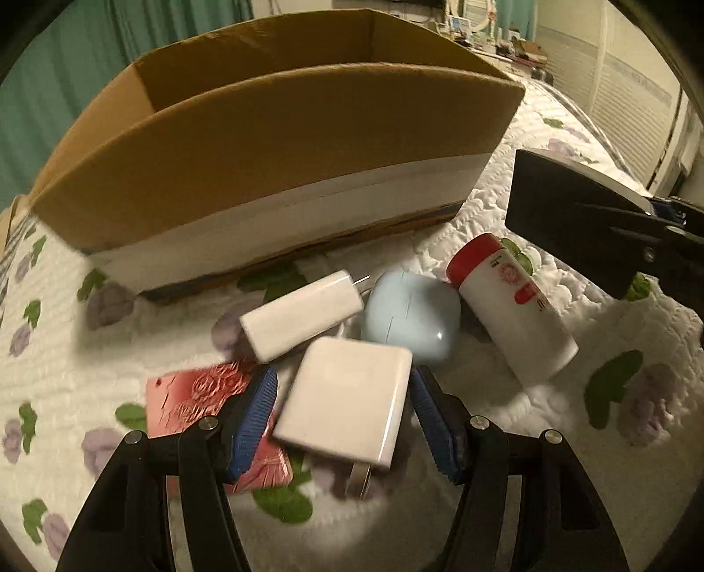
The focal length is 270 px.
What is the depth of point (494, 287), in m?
0.109
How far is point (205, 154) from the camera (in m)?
0.066
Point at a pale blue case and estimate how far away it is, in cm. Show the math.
Pixel: (412, 319)
Edges: (368, 297), (459, 334)
Span in the image = sqrt((459 - 368)**2 + (334 - 297)**2) = 98 px
True span ~ 4.8 cm
Distance from the camera = focal length * true span / span in the image = 270 * 4.8 / 98 = 13.2 cm
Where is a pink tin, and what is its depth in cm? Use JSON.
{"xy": [198, 396], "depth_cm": 11.4}
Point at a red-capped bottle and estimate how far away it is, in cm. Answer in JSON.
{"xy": [513, 308], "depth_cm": 10.3}
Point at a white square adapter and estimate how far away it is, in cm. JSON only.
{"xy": [348, 398], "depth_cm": 10.2}
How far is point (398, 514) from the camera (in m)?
0.082
